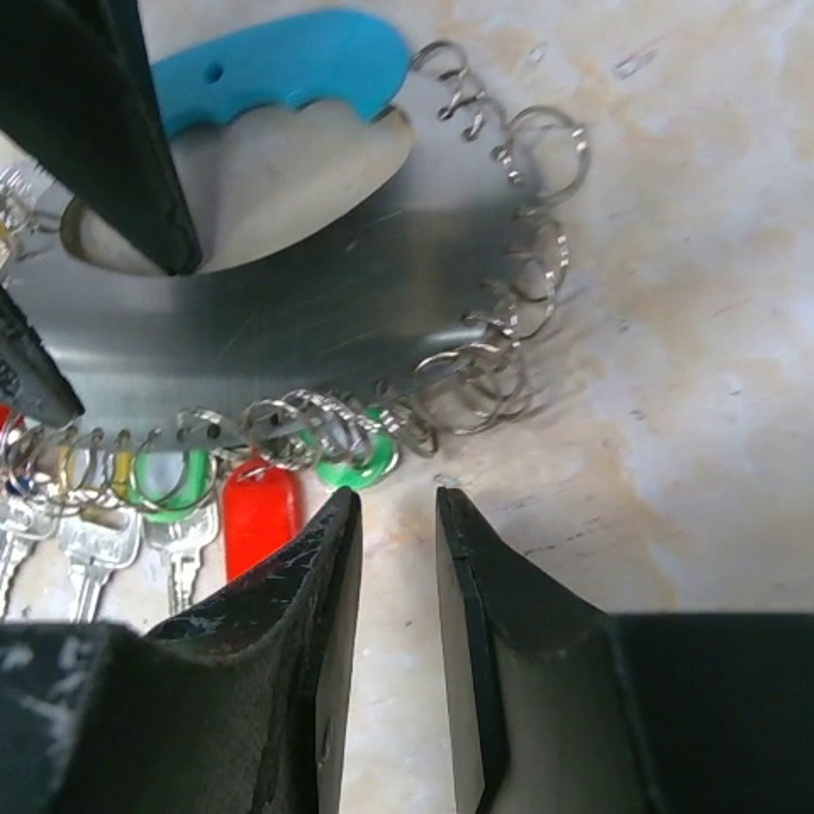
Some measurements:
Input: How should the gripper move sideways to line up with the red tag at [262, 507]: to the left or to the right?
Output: left
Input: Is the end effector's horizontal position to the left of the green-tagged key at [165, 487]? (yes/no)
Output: No.
